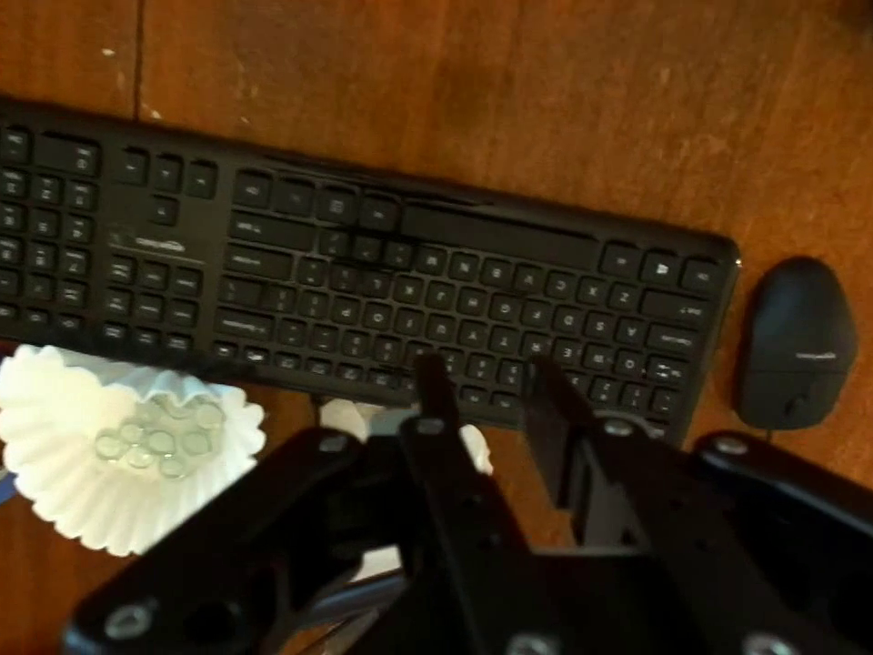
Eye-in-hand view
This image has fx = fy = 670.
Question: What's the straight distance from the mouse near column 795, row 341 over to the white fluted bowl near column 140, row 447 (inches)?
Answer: 15.8in

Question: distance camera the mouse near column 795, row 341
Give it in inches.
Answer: 15.0in

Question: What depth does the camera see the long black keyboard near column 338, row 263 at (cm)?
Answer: 38.1cm

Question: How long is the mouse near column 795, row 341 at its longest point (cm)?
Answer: 10.4cm

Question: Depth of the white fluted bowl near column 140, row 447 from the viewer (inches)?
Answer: 17.1in

